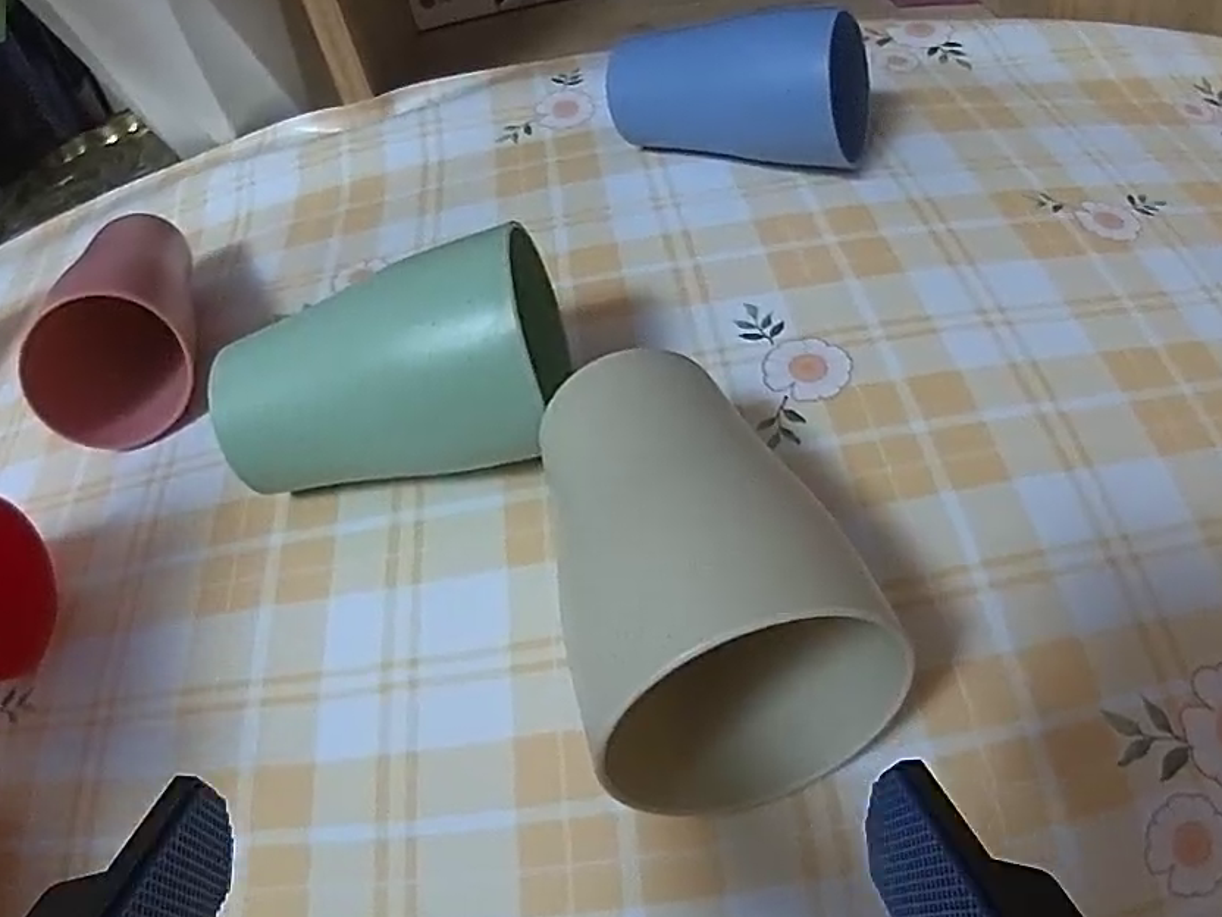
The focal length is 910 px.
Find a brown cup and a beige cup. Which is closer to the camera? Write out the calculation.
Brown cup: pixel (110, 343), depth: about 34.7 cm
Beige cup: pixel (682, 581), depth: about 17.0 cm
Comparison: 17.0 < 34.7
Closer: beige cup
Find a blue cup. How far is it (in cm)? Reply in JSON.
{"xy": [771, 84], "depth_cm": 31.6}
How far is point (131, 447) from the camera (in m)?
0.340
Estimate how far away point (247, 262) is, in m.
0.405
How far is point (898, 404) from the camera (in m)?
0.271
